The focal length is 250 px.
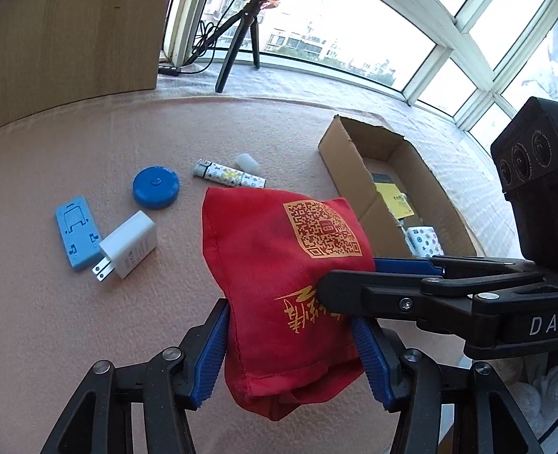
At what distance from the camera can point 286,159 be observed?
1.116 ft

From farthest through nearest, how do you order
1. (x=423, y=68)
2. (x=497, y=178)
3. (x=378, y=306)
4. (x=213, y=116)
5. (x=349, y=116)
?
(x=497, y=178)
(x=423, y=68)
(x=349, y=116)
(x=213, y=116)
(x=378, y=306)

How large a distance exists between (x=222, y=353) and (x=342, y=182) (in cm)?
28.0

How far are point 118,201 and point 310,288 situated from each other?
0.714 feet

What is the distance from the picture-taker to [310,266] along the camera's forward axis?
10.8cm

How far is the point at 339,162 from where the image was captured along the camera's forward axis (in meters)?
0.33

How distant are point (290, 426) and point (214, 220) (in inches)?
6.69

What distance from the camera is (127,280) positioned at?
183mm

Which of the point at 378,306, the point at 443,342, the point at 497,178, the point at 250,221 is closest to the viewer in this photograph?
the point at 378,306

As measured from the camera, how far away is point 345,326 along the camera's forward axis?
4.31 inches

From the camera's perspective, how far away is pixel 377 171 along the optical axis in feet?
1.32

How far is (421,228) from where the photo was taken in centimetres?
30.2

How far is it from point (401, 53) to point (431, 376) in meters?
1.01

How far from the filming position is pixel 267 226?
123 mm

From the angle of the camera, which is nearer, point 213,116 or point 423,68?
point 213,116

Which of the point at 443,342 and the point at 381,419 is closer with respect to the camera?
the point at 381,419

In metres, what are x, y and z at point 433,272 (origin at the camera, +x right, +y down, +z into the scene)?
(0.098, 0.028, 0.137)

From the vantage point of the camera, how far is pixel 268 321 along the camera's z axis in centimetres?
9.7

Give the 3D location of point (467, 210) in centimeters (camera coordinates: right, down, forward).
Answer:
(47.5, -4.8, 51.3)

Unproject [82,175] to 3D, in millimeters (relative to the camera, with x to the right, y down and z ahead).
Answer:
(-222, -60, 218)

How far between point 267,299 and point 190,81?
44.9 centimetres

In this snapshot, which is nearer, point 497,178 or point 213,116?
point 213,116

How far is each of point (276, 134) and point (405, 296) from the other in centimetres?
33.7
